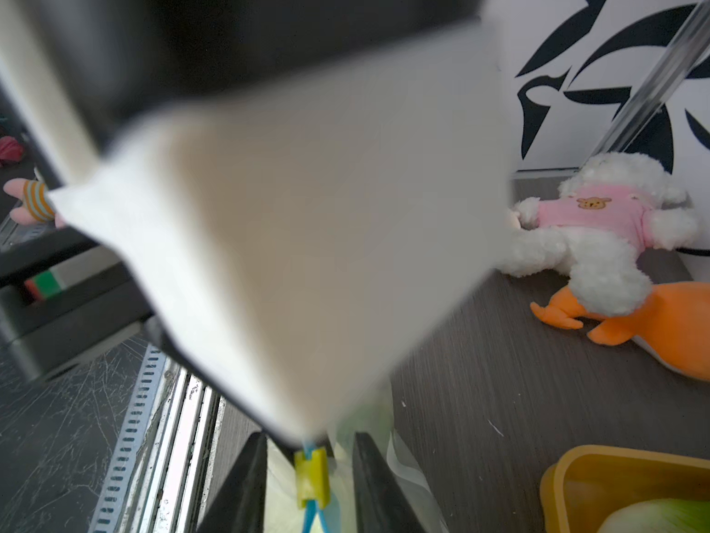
What's the 3D distance the spot at x=70, y=469 to the spot at x=604, y=410? About 72.0 cm
Which is further into the scene, the spot at x=166, y=372 or the spot at x=535, y=285? The spot at x=535, y=285
depth of the spot at x=247, y=518 About 6.3 cm
